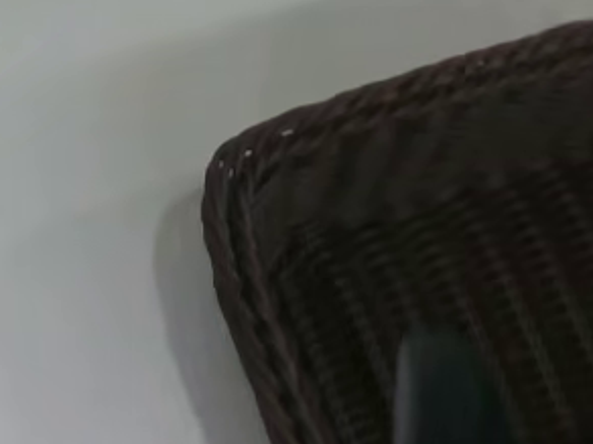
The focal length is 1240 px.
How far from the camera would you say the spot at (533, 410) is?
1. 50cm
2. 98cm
1
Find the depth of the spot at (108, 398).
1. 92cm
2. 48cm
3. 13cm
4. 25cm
2
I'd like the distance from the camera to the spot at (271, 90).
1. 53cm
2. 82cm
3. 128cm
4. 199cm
1
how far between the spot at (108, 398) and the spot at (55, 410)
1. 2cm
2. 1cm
1
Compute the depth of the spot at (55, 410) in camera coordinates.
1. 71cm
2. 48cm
2
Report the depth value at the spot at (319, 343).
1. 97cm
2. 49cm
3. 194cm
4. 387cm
2
